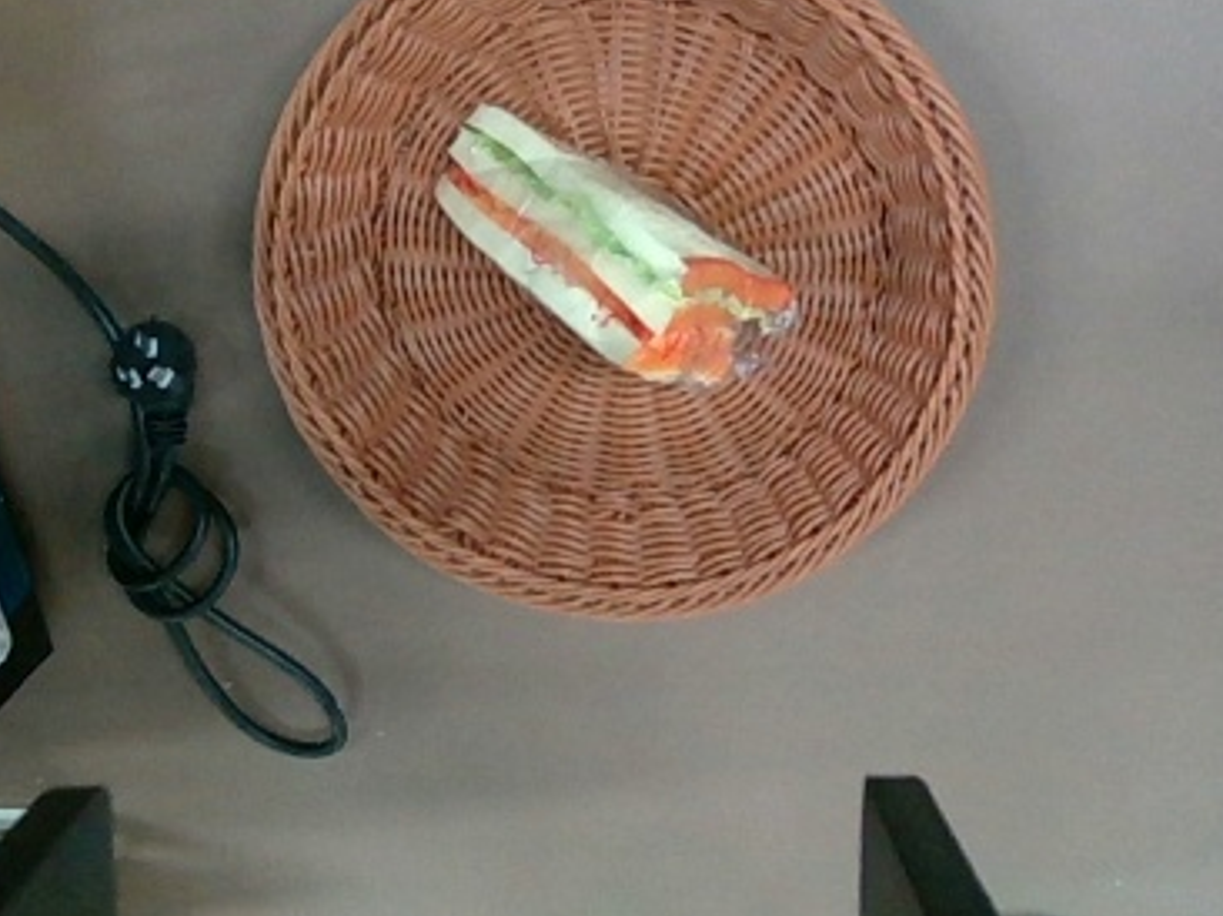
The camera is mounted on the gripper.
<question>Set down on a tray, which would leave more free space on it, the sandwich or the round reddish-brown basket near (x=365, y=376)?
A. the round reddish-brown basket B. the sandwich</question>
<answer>B. the sandwich</answer>
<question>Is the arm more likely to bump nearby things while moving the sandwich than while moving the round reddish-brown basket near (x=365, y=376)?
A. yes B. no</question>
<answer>B. no</answer>
